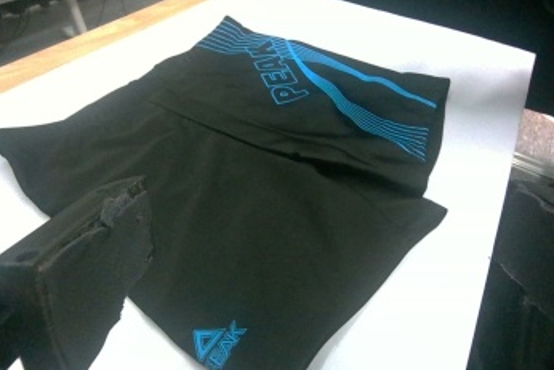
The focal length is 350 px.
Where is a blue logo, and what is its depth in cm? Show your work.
Pixel: (216, 341)
Opposite edges: (200, 330), (231, 350)
Apparent span = sqrt((231 - 200)**2 + (350 - 330)**2) = 37 px
Physical span ~ 2.3 cm
Distance = focal length * physical span / apparent span = 350 * 2.3 / 37 = 21.8 cm
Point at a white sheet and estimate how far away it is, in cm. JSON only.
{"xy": [410, 330], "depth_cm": 22.6}
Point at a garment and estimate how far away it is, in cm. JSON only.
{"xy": [277, 135], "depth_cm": 33.7}
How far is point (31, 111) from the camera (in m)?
0.358
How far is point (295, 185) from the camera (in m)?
0.296
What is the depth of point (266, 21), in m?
0.528
